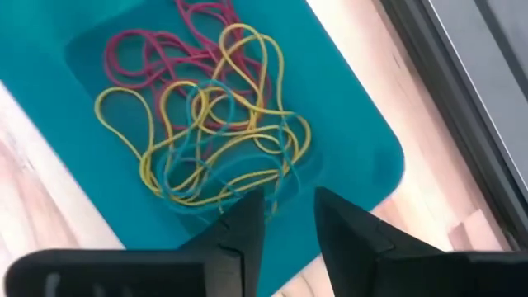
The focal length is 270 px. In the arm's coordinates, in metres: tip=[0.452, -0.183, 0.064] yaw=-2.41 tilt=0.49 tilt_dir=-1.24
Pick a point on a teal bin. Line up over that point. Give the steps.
Teal bin: at (55, 31)
Going straight down, the gripper lands at: (258, 187)
Offset right in the image ≈ -0.118 m
Offset up in the image ≈ 0.087 m
Image right, in the arm's axes = (cos(yaw), sin(yaw)) = (cos(-2.41), sin(-2.41)) = (-0.744, -0.668)
Image up, in the arm's axes = (-sin(yaw), cos(yaw)) = (0.668, -0.744)
Move = offset right × image right + offset up × image up = -0.118 × (-0.744, -0.668) + 0.087 × (0.668, -0.744) = (0.146, 0.014) m
New position = tip + move = (0.452, -0.183) + (0.146, 0.014) = (0.598, -0.169) m
Length of the move = √(0.146² + 0.014²) = 0.147 m
Lined up before the move (within 0.02 m)? 0.147 ≥ 0.02, so no
